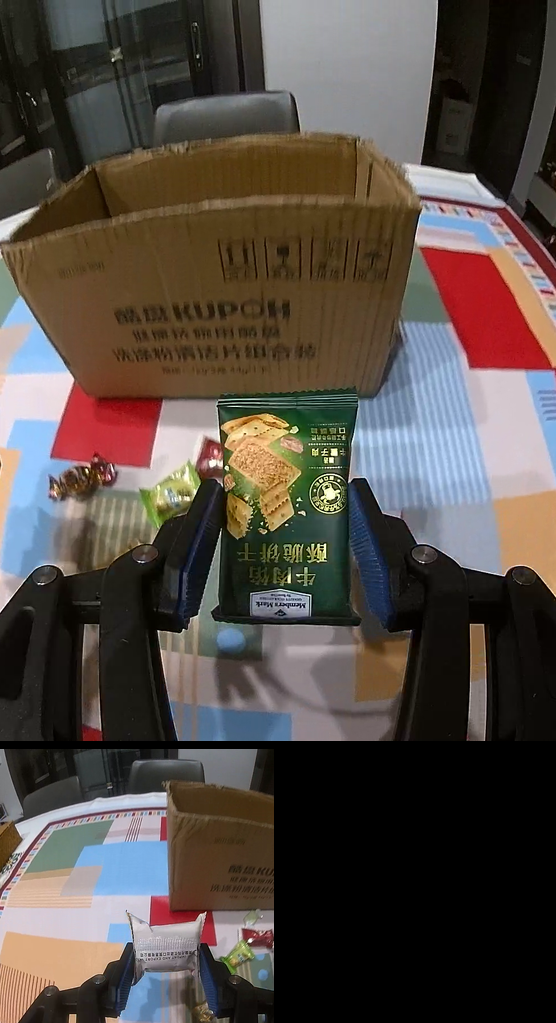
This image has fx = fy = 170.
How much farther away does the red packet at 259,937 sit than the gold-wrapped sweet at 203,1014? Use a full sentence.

The depth gap between the gold-wrapped sweet at 203,1014 and the farther red packet at 259,937 is 3.6 cm.

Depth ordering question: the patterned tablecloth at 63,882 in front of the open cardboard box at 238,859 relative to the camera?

No

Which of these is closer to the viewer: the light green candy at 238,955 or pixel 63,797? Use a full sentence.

The nearer to the camera, of the light green candy at 238,955 and pixel 63,797, is the light green candy at 238,955.

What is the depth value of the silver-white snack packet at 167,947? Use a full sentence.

Measured from the camera, the silver-white snack packet at 167,947 is 9.6 cm away.

